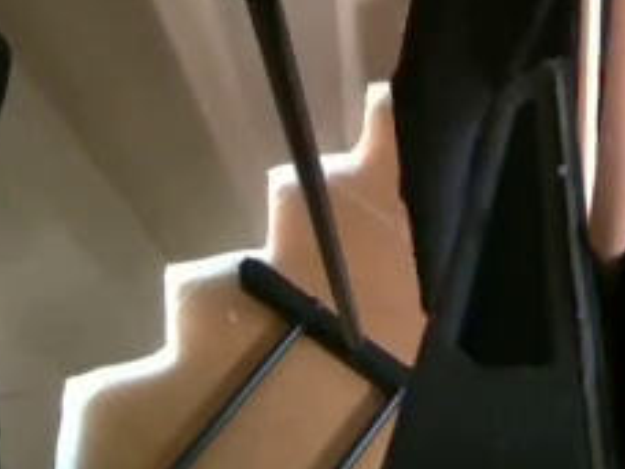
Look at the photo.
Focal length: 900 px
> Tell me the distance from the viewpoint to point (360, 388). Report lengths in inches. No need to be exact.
48 in
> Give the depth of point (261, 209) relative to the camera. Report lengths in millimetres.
1238 mm
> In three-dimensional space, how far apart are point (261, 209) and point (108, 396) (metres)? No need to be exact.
0.30 m
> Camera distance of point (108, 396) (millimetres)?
1242 mm
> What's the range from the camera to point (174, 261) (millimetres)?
1191 mm
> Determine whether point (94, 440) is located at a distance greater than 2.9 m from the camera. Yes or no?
no
